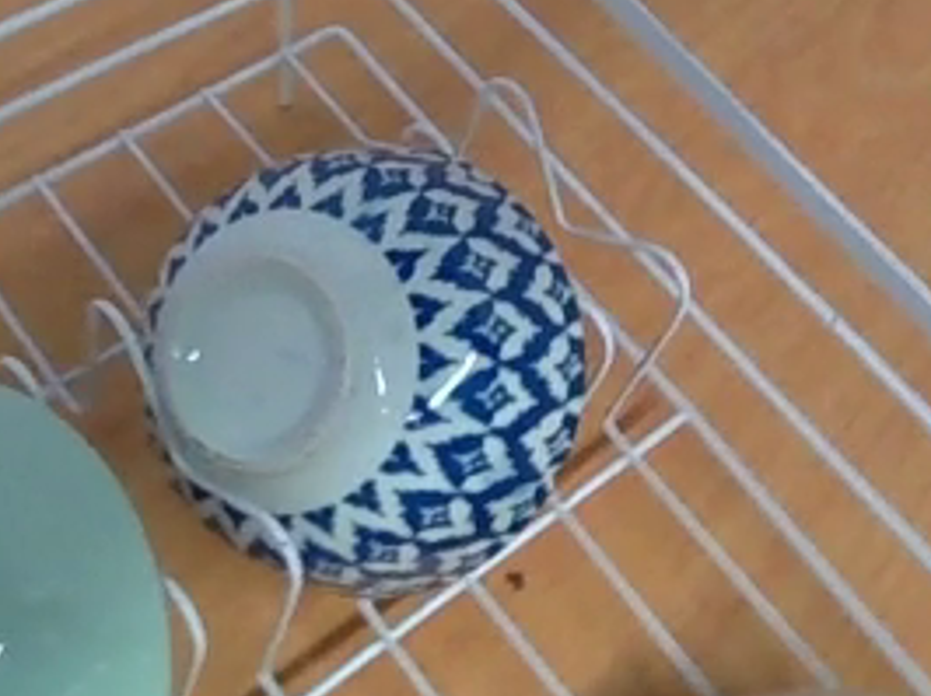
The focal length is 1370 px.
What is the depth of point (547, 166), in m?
0.45
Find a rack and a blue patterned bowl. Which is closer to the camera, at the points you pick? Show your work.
Rack: pixel (817, 484), depth ≈ 41.2 cm
Blue patterned bowl: pixel (358, 316), depth ≈ 29.9 cm
Depths: 29.9 < 41.2
Closer to the camera: blue patterned bowl
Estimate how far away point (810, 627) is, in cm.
38.8
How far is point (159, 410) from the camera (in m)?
0.32
